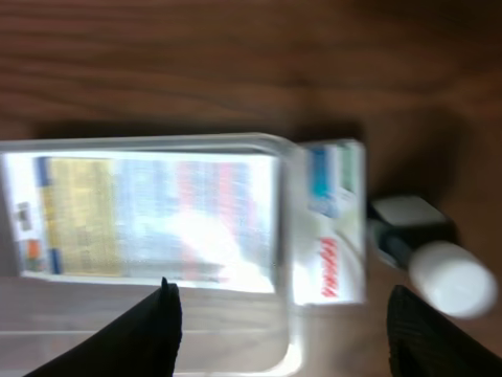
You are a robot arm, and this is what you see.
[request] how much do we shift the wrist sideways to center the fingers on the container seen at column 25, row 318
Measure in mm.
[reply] Left 229 mm
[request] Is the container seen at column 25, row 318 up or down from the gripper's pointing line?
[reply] Down
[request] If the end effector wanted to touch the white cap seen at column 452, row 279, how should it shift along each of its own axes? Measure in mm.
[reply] Right 79 mm, down 33 mm and forward 54 mm
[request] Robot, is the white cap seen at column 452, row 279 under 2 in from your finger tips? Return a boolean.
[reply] False
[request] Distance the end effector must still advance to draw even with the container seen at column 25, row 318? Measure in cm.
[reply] 14.8 cm
